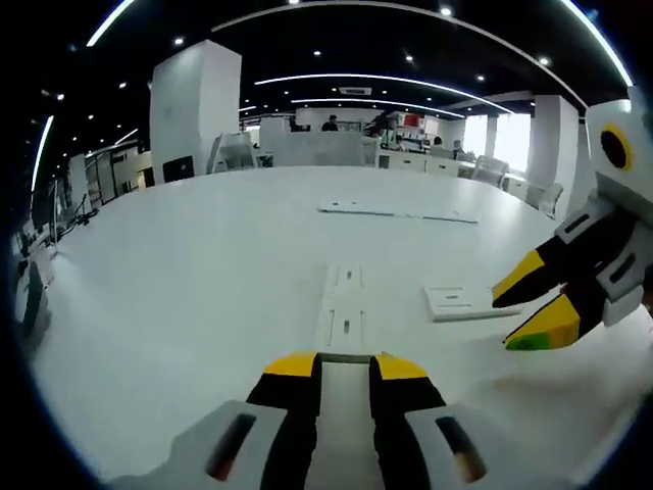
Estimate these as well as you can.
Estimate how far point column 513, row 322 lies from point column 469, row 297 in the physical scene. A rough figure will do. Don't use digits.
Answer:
five centimetres
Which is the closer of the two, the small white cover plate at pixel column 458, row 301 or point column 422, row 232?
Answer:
the small white cover plate at pixel column 458, row 301
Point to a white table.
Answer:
column 174, row 296
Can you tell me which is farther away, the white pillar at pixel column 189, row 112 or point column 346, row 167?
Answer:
the white pillar at pixel column 189, row 112
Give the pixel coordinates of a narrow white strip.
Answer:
column 344, row 306
